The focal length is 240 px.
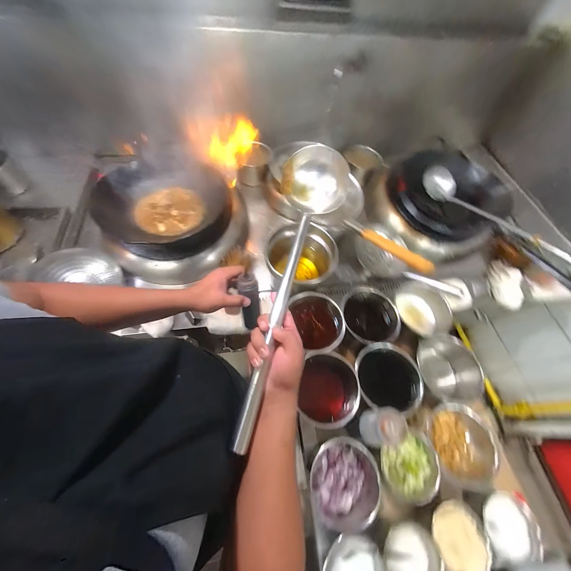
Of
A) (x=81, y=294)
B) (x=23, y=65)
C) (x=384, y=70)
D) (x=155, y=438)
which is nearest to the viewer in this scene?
(x=155, y=438)

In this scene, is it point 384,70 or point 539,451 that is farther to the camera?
point 539,451

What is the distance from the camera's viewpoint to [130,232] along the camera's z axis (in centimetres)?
78.6

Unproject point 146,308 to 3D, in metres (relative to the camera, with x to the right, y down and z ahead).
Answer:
(-0.264, 0.043, 0.466)

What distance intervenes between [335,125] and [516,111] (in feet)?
2.80

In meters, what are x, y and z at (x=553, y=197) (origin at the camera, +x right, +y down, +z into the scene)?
(1.367, -0.451, 1.249)

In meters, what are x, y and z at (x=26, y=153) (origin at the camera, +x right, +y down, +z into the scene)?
(-1.111, -0.569, 1.052)

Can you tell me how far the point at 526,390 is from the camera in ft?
3.96

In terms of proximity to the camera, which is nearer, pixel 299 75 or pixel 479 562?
pixel 479 562

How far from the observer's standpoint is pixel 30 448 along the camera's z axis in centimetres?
15.2

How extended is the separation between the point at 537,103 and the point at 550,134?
0.15 meters

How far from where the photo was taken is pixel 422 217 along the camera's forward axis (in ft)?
3.42

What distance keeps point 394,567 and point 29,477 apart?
73.0 centimetres

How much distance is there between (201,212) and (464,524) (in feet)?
3.78

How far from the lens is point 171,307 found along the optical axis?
1.580 ft

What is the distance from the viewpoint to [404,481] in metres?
0.58

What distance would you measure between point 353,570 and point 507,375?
1315mm

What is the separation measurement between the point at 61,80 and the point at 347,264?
49.92 inches

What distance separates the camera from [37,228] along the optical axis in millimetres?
925

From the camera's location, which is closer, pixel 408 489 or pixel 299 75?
pixel 408 489

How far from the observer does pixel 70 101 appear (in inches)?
36.87

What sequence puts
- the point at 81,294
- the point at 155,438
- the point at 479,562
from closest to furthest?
the point at 155,438 < the point at 81,294 < the point at 479,562

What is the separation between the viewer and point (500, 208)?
37.47 inches
